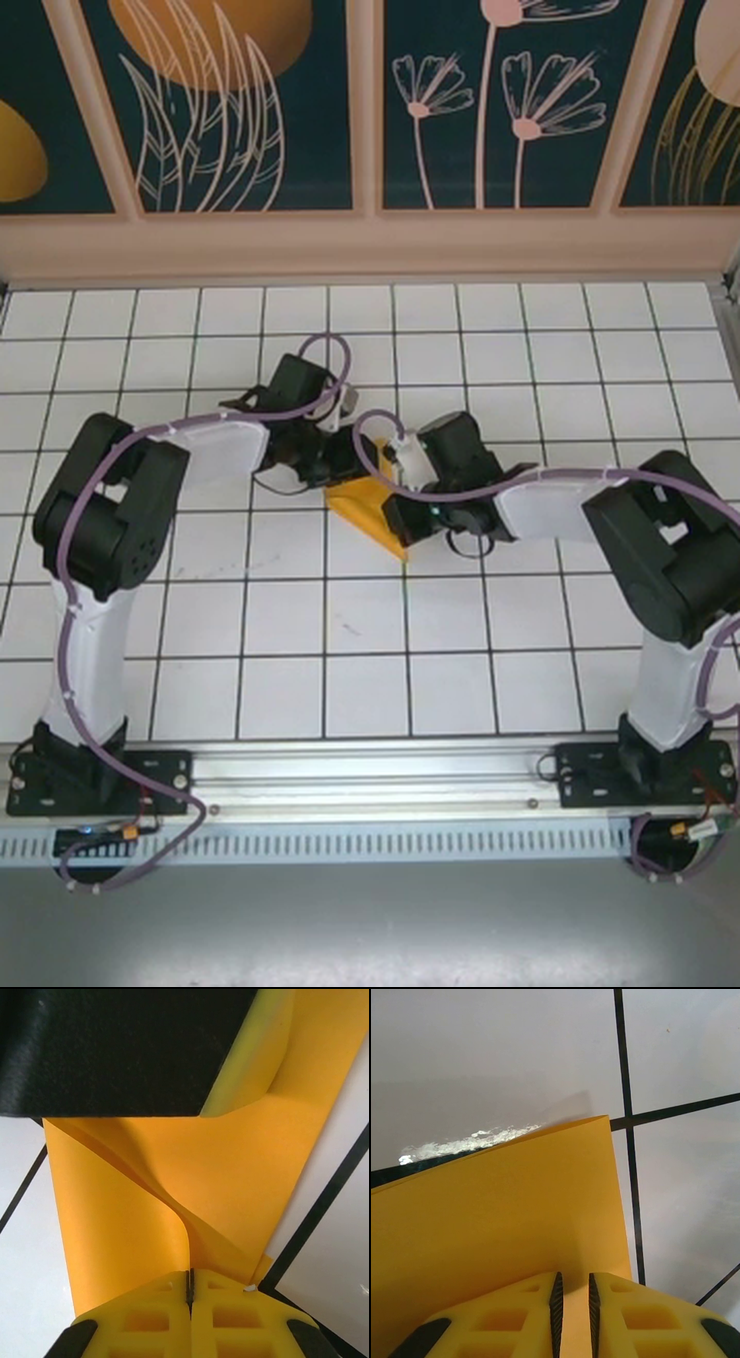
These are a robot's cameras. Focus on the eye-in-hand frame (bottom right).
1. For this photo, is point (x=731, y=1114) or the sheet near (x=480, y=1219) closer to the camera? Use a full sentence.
Of point (x=731, y=1114) and the sheet near (x=480, y=1219), the shallower in depth is the sheet near (x=480, y=1219).
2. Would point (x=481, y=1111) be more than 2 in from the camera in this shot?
Yep
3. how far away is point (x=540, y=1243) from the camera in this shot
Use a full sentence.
The depth of point (x=540, y=1243) is 3 in.
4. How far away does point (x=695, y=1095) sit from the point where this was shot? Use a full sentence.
Point (x=695, y=1095) lies at roughly 5 in from the camera.
